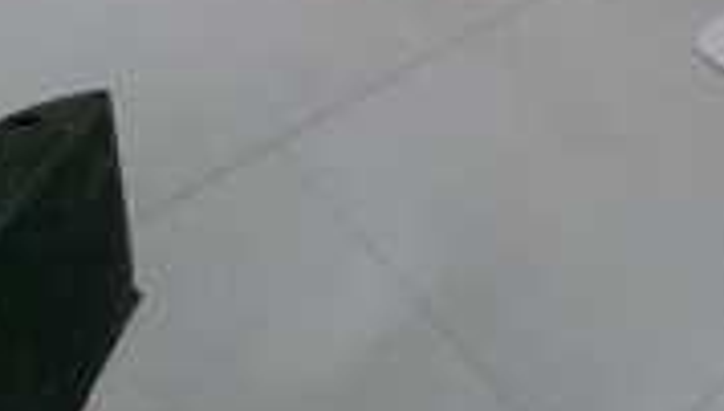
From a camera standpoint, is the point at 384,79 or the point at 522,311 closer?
the point at 522,311

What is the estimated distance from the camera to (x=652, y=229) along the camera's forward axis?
0.576ft

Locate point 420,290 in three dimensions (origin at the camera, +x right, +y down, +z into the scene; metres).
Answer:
(0.011, 0.016, 0.164)

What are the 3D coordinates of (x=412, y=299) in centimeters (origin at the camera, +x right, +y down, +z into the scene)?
(0.9, 1.7, 16.2)

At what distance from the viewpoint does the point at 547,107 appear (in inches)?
7.54

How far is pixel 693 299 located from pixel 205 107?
0.10 metres

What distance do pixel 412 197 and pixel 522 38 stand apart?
5.3cm

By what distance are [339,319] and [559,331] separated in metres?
0.04

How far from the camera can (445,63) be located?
0.643 ft

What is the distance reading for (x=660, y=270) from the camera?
0.17 m

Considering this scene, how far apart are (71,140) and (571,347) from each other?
0.328 feet

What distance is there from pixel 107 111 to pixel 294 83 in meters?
0.09

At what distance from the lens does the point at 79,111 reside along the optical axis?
0.10 metres

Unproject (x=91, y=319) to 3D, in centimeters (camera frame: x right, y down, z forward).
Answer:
(-3.0, 1.3, 9.7)

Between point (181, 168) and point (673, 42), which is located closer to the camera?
point (181, 168)

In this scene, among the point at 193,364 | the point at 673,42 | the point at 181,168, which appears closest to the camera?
the point at 193,364

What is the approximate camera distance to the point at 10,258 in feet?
0.26

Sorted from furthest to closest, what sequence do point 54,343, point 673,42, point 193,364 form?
point 673,42 → point 193,364 → point 54,343

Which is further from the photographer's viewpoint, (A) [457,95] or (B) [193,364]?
(A) [457,95]

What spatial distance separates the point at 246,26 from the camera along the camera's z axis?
19.7 centimetres

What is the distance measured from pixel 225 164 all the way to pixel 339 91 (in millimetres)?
30

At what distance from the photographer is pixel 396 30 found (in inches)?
7.90

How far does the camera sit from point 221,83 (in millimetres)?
188
